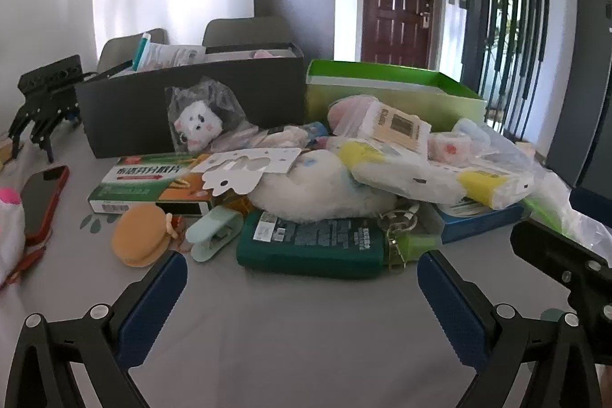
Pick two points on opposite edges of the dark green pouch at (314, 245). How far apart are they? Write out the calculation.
Actual span: about 9.5 cm
Endpoints: (239, 240), (386, 251)
Span in the image = sqrt((386 - 239)^2 + (251 - 240)^2) = 147 px
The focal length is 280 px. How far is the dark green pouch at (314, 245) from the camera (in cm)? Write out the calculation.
Depth = focal length * actual span / span in the image = 280 * 9.5 / 147 = 18.1 cm
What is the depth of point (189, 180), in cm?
23.7
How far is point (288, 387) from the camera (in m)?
0.111
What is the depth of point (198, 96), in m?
0.282
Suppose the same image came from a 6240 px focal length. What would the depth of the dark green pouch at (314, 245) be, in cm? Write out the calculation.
Depth = focal length * actual span / span in the image = 6240 * 9.5 / 147 = 403.3 cm
